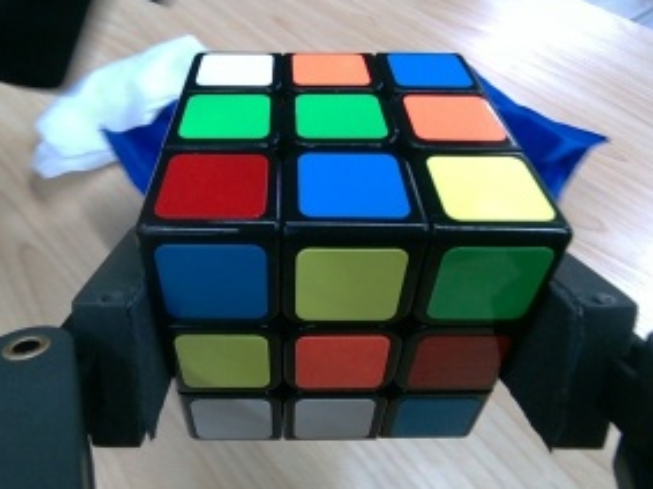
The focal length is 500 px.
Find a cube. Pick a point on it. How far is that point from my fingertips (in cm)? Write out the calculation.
Where the fingertips would meet: at (326, 257), depth ≈ 11.2 cm
Cube: at (342, 208), depth ≈ 6.8 cm
Forward = object depth − fingertip depth = 6.8 − 11.2 = -4.4 cm
Right of the fingertips ≈ -0.1 cm
Down from the fingertips ≈ -1.0 cm
Straight-line distance = √(forward² + right² + down²) = √((-4.4)² + (-0.1)² + (-1.0)²) = 4.5 cm
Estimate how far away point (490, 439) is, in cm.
17.4
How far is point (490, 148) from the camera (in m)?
0.08
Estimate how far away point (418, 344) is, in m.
0.08
